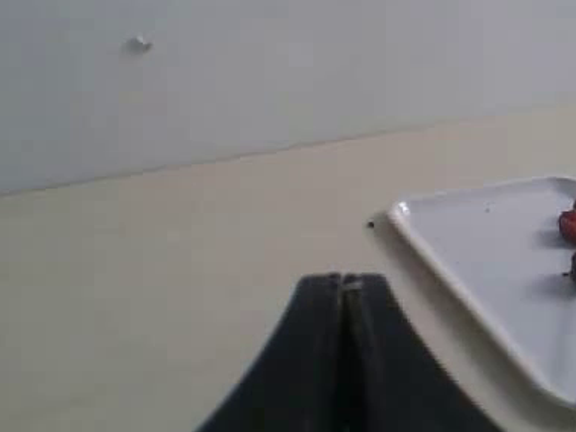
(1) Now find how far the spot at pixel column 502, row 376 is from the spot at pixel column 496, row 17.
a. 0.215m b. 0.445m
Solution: b. 0.445m
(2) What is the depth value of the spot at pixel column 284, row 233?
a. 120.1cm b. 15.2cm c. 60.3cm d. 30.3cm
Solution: c. 60.3cm
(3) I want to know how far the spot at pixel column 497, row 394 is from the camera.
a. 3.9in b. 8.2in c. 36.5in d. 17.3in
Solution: d. 17.3in
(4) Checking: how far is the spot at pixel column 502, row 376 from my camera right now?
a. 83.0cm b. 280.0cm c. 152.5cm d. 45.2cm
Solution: d. 45.2cm
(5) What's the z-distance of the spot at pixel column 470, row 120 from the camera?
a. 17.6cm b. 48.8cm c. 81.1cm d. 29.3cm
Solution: c. 81.1cm
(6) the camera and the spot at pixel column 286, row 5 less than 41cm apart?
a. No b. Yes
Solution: a. No
